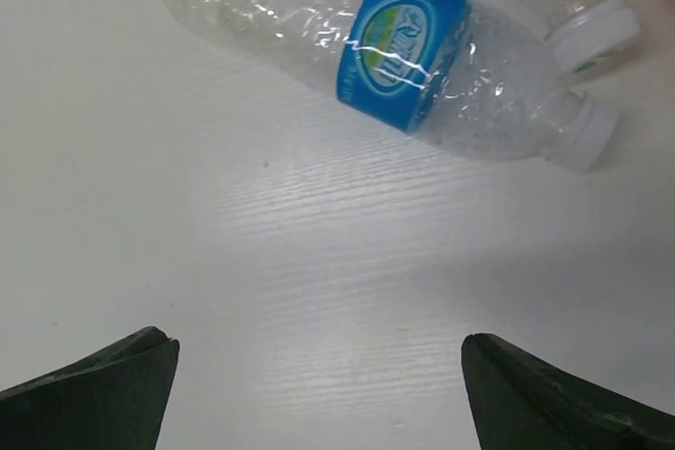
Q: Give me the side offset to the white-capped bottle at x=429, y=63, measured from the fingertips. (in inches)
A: 1.8 inches to the right
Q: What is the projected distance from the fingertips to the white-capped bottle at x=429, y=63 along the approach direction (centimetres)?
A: 12.1 centimetres
